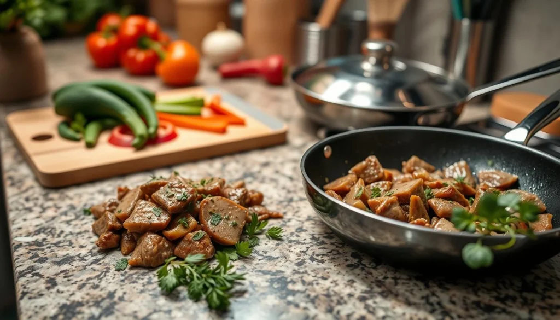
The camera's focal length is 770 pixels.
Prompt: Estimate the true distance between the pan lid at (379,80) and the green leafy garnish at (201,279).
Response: approx. 39.1 cm

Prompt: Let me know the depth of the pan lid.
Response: approx. 97.7 cm

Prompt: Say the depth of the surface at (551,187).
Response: approx. 78.6 cm

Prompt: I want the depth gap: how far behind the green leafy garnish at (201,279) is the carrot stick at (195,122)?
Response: approx. 30.9 cm

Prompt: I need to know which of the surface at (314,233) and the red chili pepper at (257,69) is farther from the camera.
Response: the red chili pepper at (257,69)

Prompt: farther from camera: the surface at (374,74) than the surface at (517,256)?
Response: yes

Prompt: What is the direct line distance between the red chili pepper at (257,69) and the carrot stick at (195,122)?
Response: approx. 30.5 cm

